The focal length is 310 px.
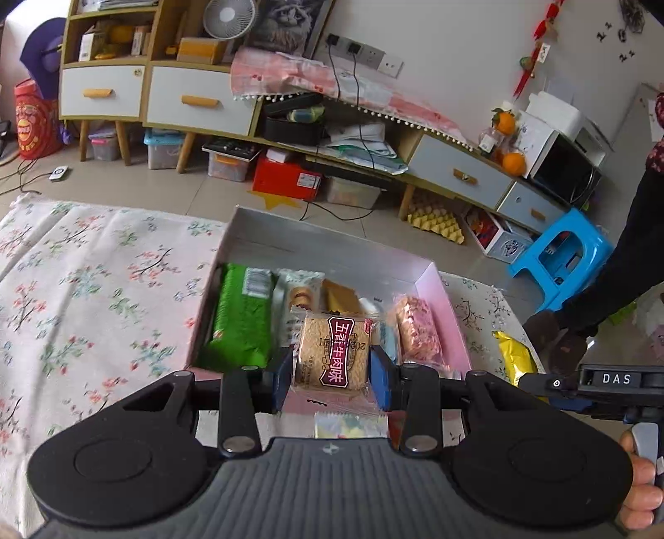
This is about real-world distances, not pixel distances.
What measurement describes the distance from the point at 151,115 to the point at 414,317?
98.2 centimetres

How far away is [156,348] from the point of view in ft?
0.723

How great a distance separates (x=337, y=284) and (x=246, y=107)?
75.0 cm

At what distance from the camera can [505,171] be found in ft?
3.359

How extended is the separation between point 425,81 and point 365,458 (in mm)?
1326

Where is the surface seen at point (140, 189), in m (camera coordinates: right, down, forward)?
(-0.618, -0.302, 0.842)

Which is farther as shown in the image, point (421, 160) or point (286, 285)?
point (421, 160)

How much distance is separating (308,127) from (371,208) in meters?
0.435

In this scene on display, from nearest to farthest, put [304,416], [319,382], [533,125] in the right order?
[319,382] < [304,416] < [533,125]

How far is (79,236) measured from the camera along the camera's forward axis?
10.15 inches

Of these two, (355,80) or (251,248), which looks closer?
(251,248)

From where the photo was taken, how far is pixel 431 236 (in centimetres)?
120.9

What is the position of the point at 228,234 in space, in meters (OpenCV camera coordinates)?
(-0.096, -0.045, 0.279)

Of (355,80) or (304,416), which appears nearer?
(304,416)

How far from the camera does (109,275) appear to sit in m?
0.245

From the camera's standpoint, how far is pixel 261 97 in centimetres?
78.9

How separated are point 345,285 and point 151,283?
0.207 m

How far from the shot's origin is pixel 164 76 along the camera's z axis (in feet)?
2.235

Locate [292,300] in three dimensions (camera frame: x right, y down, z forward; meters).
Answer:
(-0.032, 0.017, 0.270)

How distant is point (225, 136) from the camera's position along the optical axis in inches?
36.63

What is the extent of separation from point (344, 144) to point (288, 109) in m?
0.220

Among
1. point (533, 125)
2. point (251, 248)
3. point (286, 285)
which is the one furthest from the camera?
point (533, 125)

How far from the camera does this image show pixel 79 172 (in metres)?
0.794
